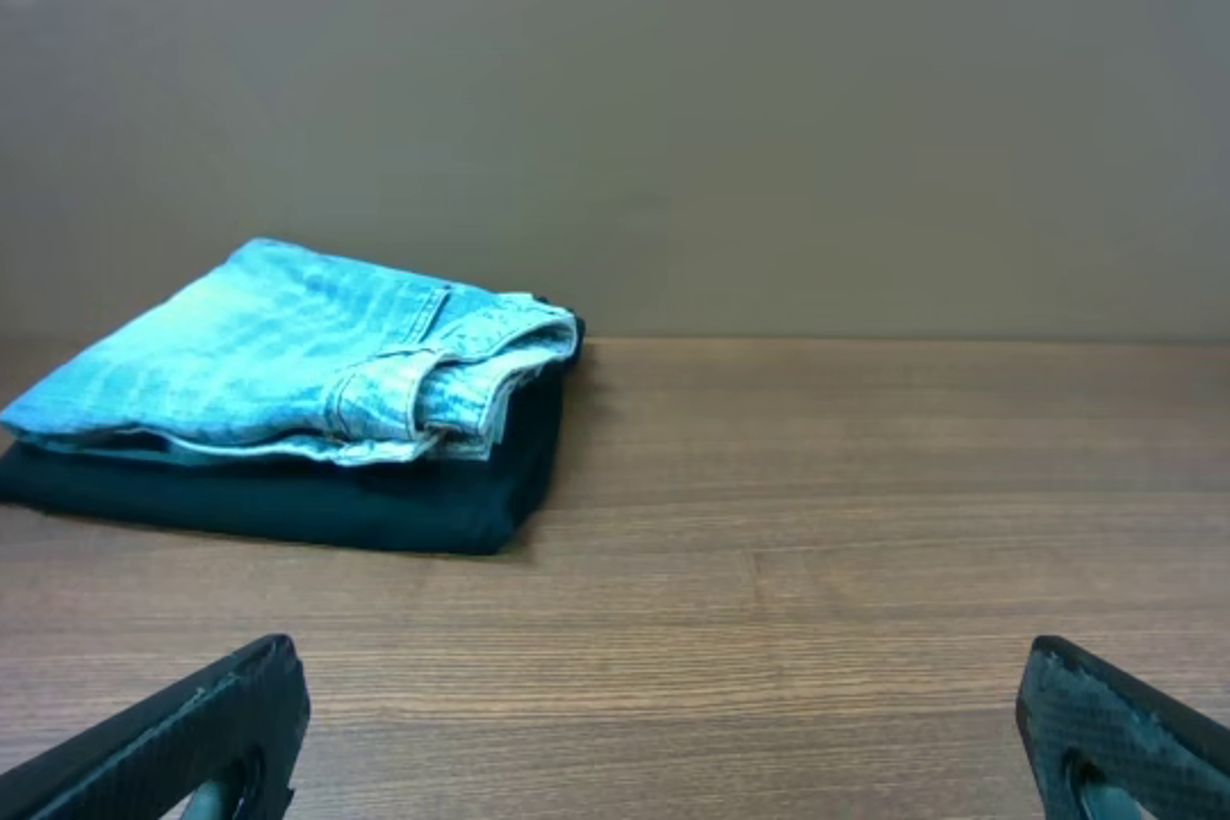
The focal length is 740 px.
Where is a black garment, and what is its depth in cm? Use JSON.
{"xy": [427, 504], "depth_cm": 37.6}
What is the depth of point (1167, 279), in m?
0.64
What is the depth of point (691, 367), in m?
0.58
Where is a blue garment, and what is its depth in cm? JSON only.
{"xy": [345, 386], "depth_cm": 36.6}
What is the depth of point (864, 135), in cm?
55.8
